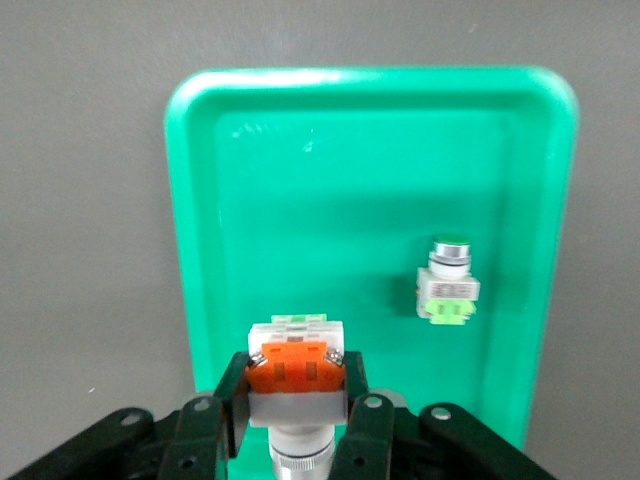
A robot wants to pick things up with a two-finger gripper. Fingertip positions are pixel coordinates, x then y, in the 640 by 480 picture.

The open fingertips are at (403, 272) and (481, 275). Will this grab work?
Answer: Yes

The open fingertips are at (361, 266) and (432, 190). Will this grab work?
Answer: No

